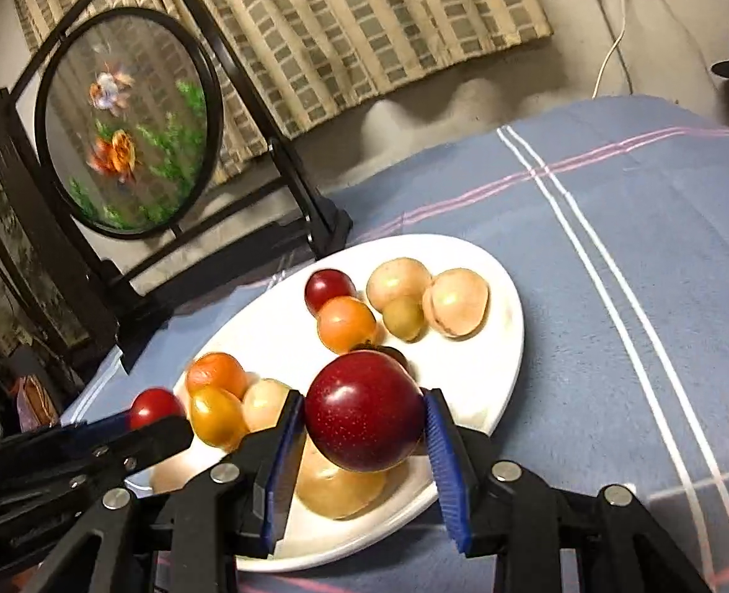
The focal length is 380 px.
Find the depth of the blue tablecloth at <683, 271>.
15.2 cm
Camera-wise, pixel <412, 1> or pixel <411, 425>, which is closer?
pixel <411, 425>
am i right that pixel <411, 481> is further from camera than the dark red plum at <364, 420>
yes
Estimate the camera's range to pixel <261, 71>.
76.1 cm
